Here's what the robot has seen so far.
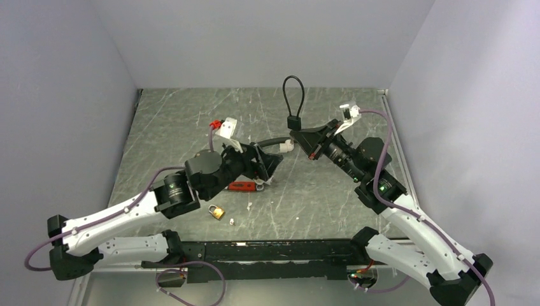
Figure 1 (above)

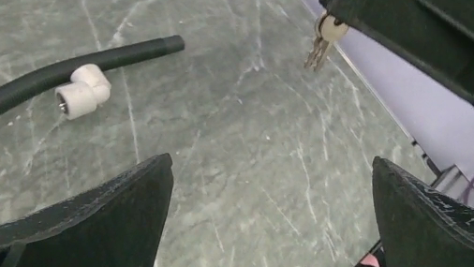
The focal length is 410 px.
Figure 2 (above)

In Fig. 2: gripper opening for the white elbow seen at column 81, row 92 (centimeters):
6
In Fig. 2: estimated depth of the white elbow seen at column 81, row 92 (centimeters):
44
